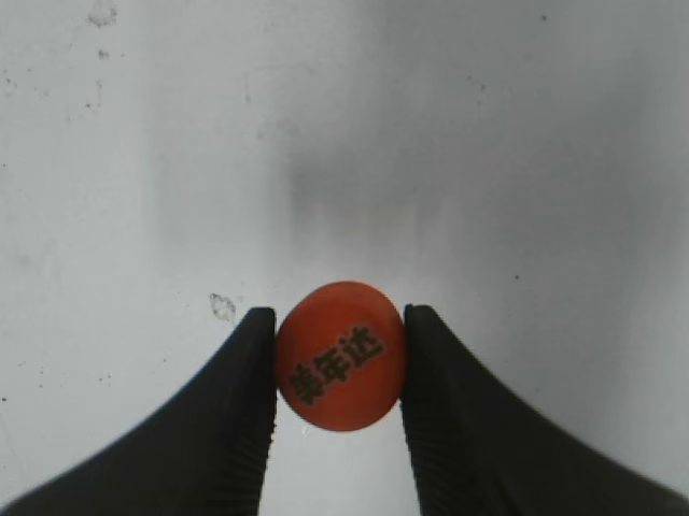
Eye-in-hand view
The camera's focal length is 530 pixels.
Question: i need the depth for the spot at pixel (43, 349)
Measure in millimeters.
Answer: 163

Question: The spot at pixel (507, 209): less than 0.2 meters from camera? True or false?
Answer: True.

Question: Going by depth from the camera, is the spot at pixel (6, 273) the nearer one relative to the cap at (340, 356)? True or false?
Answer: False.

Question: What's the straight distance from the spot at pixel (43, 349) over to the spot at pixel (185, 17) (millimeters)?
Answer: 108

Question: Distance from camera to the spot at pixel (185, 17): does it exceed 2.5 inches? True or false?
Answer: True.

